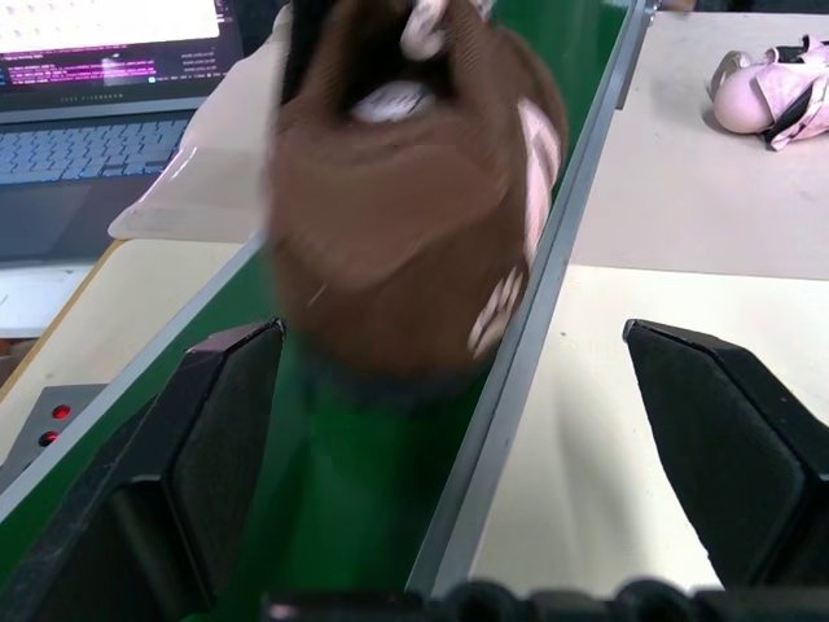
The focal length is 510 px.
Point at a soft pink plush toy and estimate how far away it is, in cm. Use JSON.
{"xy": [775, 97], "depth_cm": 30.4}
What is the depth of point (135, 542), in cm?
6.1
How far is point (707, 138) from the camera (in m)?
0.333
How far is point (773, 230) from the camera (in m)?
0.265
